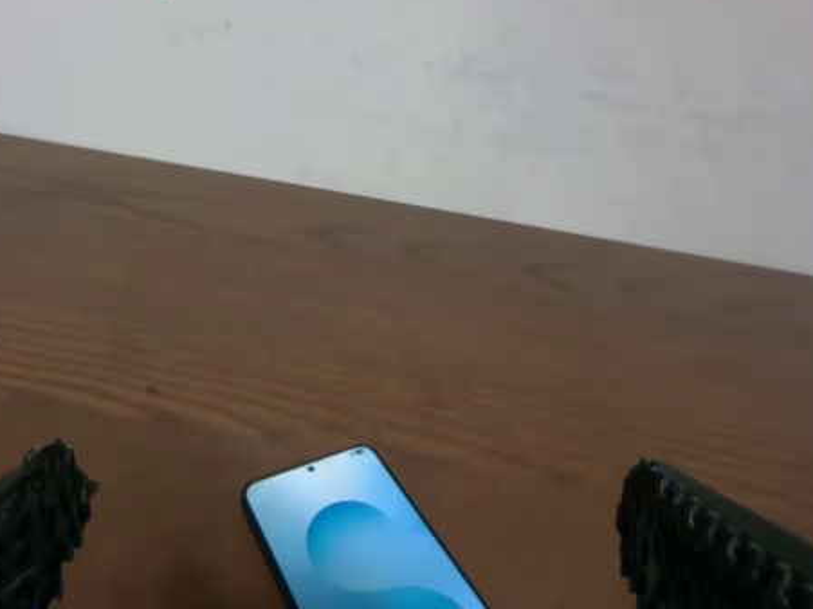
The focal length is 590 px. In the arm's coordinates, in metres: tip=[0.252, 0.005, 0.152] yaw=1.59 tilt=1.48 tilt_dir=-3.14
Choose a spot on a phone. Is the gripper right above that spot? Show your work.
Phone: at (357, 555)
Where the gripper would land: below the picture
Gap right in the picture ≈ 0.030 m
Gap up in the picture ≈ 0.094 m
Picture right, in the arm's axes = (cos(yaw), sin(yaw)) = (cos(1.59), sin(1.59)) = (-0.019, 1.000)
Picture up, in the arm's axes = (-sin(yaw), cos(yaw)) = (-1.000, -0.019)
Move = gap right * picture right + gap up * picture up = 0.030 * (-0.019, 1.000) + 0.094 * (-1.000, -0.019) = (-0.095, 0.028) m
New position = tip + move = (0.252, 0.005) + (-0.095, 0.028) = (0.157, 0.033) m
Distance to move = sqrt((-0.095)^2 + 0.028^2) = 0.099 m
Lined up (within 0.02 m)? 0.099 >= 0.02, so no
